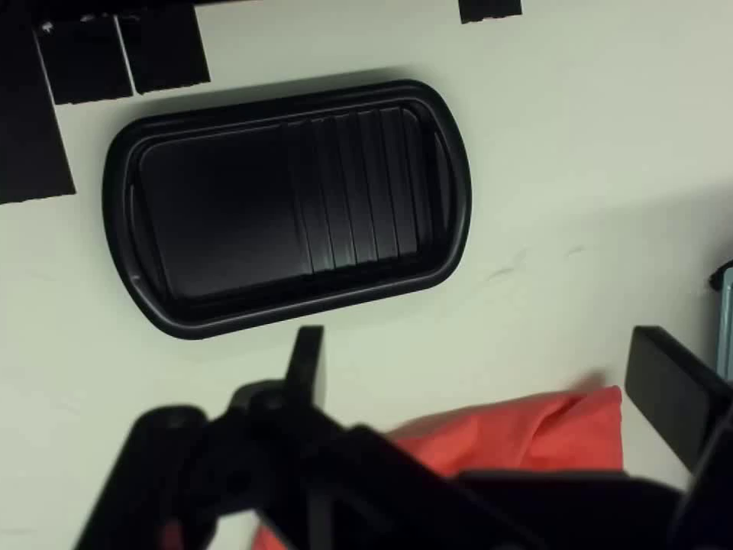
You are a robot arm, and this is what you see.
[request] Depth of the sweatshirt @ 545,428 from the viewer in centimetres?
[reply] about 50.1 centimeters
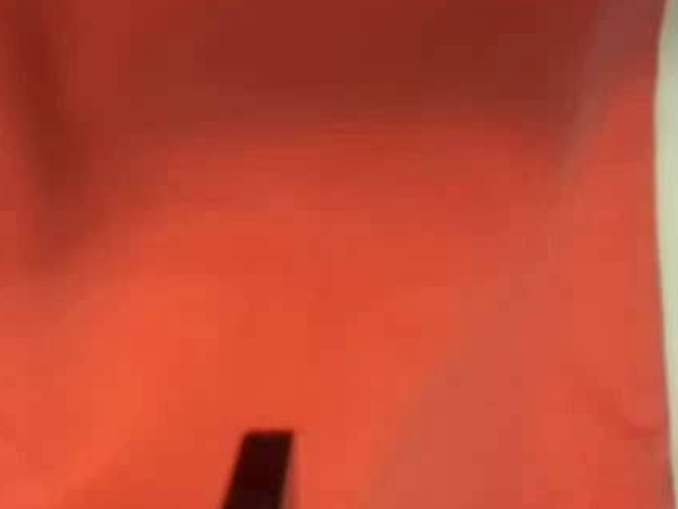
[request] Depth of the sweatshirt @ 308,278 from the viewer in centimetres?
[reply] about 21.0 centimeters
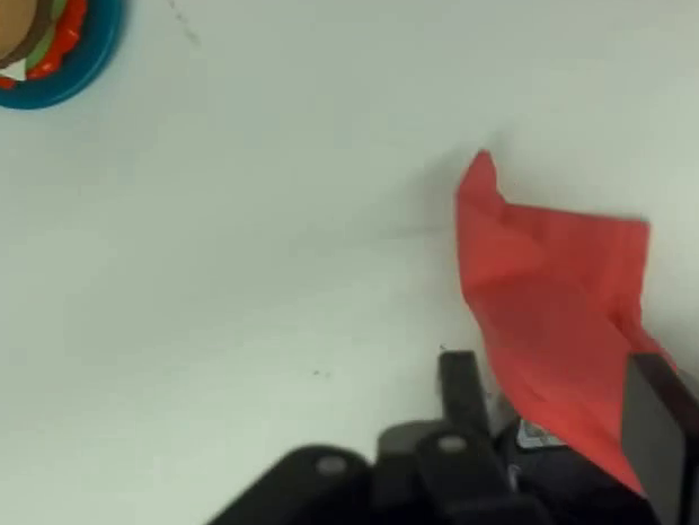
[request] Depth of the spot at 463,142 from the viewer in centimetres?
[reply] about 35.6 centimeters
